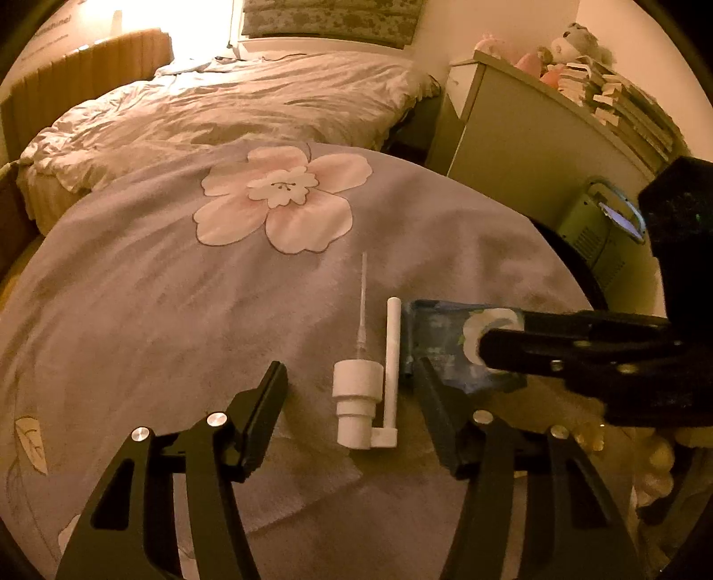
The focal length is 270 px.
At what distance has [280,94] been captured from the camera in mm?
803

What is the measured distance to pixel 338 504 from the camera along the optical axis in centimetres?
9.2

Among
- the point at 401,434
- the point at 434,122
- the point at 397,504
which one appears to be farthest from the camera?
the point at 434,122

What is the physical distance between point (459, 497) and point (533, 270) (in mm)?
179

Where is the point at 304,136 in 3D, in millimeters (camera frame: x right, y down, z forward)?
(-91, -314, 463)

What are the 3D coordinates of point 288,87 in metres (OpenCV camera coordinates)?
(-0.271, -0.921, 0.918)

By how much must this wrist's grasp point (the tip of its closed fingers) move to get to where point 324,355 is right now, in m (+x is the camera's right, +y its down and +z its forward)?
(-0.013, -0.006, 0.003)

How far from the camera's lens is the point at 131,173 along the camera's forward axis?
0.204 m

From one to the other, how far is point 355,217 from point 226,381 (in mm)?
140

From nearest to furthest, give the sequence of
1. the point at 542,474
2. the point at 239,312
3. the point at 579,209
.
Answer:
the point at 542,474
the point at 239,312
the point at 579,209

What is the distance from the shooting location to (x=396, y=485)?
0.100m

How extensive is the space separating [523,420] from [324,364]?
11.9cm

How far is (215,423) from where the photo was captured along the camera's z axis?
2.81 inches

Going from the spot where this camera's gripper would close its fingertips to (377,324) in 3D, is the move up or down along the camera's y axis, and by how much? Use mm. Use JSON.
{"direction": "up", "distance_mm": 21}

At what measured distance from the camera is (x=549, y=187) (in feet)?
1.645

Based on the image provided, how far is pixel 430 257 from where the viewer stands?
7.33 inches

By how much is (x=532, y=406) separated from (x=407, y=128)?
1768mm

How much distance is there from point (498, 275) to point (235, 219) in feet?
0.661

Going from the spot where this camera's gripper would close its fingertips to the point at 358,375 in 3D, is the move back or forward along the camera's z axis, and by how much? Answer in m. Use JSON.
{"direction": "back", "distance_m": 0.019}

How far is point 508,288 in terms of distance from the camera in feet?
0.602

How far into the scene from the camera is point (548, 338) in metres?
0.092

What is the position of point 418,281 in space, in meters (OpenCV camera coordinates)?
(0.043, -0.011, 0.172)

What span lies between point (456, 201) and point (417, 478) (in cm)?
22.6

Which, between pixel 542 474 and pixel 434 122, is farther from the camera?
pixel 434 122

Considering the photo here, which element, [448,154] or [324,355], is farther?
[448,154]

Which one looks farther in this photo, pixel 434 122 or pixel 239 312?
pixel 434 122

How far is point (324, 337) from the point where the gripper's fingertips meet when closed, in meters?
0.022
